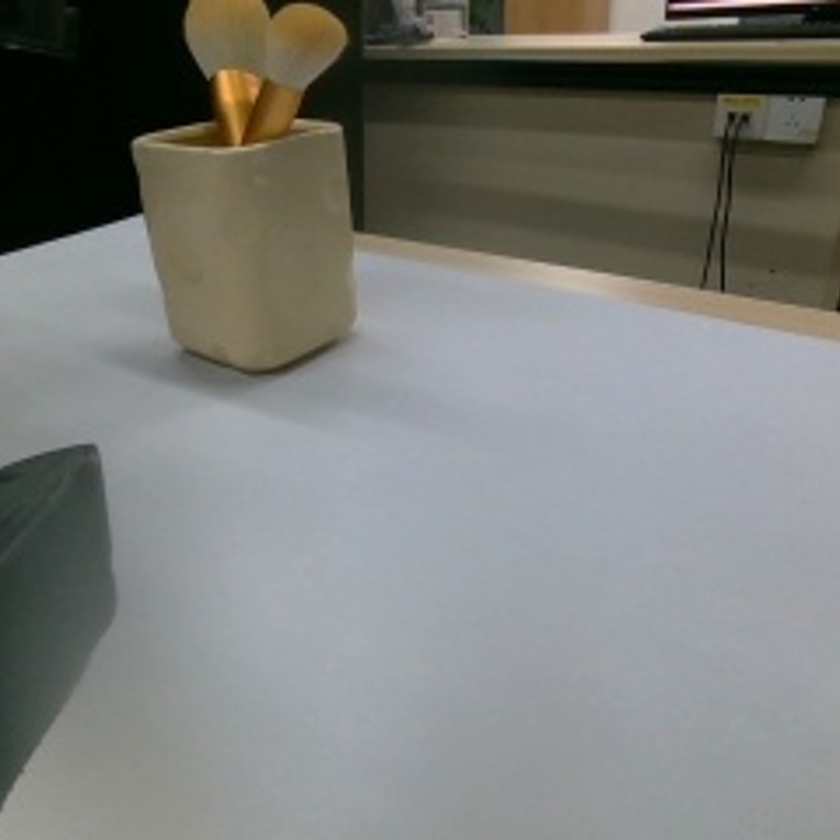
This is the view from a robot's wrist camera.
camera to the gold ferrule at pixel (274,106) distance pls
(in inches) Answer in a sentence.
The z-distance from the camera to the gold ferrule at pixel (274,106) is 15.0 in.
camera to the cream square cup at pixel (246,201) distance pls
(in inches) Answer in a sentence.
The z-distance from the camera to the cream square cup at pixel (246,201) is 13.1 in.
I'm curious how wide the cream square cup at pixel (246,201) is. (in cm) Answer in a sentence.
The cream square cup at pixel (246,201) is approximately 9.7 cm in width.
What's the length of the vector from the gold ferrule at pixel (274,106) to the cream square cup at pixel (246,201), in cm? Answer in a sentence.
In the real scene, the gold ferrule at pixel (274,106) and the cream square cup at pixel (246,201) are separated by 7.9 cm, point to point.
